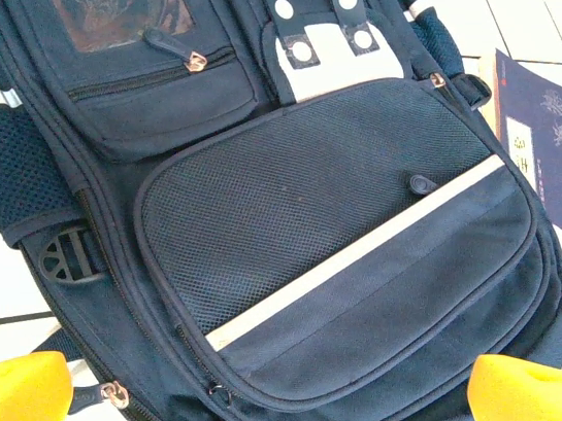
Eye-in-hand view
Q1. Distance of the spot at (61, 369) from the lens? Use centimetres. Tell me briefly.
A1. About 8.9 centimetres from the camera.

Q2. Report the depth value at the spot at (179, 359). Use centimetres. Answer in a sentence.
A2. That's 19.0 centimetres.

Q3. Does the spot at (544, 254) or the spot at (225, 395) sit farther from the camera? Answer in a sentence.
A3. I'd go with the spot at (544, 254).

Q4. Please determine how far apart the spot at (73, 94) and the spot at (61, 369) are. Use centimetres. Tell me briefly.
A4. Around 17.4 centimetres, point to point.

Q5. what depth is the spot at (438, 288) at
Use centimetres. Tell me briefly.
A5. 23.6 centimetres from the camera.

Q6. How far from the camera would you say the spot at (445, 261) is? Use centimetres. Answer in a sentence.
A6. The spot at (445, 261) sits about 24.5 centimetres away.

